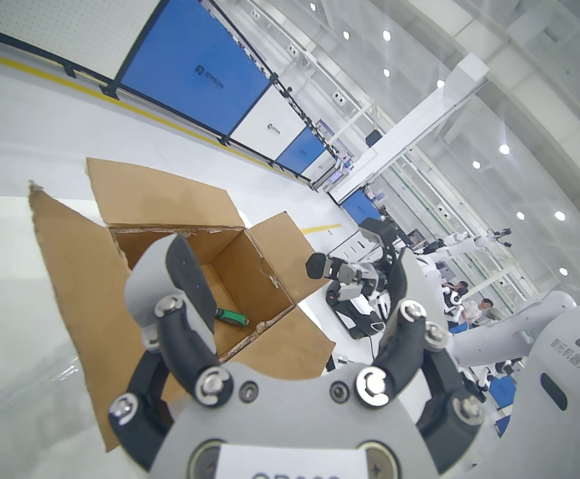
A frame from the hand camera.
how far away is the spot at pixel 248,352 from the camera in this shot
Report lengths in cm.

about 32.8 cm

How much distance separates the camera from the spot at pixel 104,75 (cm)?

about 162.1 cm

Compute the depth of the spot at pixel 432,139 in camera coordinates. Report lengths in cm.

about 600.0 cm

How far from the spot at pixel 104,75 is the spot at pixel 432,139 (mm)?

about 7124 mm

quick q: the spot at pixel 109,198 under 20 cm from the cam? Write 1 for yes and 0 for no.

0

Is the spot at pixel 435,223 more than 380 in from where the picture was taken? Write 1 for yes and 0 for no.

0

